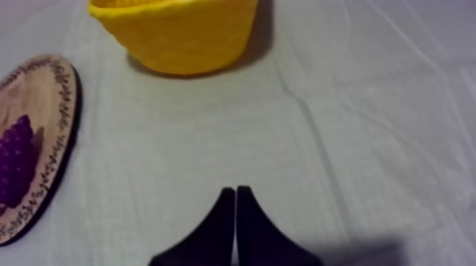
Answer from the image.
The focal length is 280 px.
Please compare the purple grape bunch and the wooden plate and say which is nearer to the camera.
Closer: the purple grape bunch
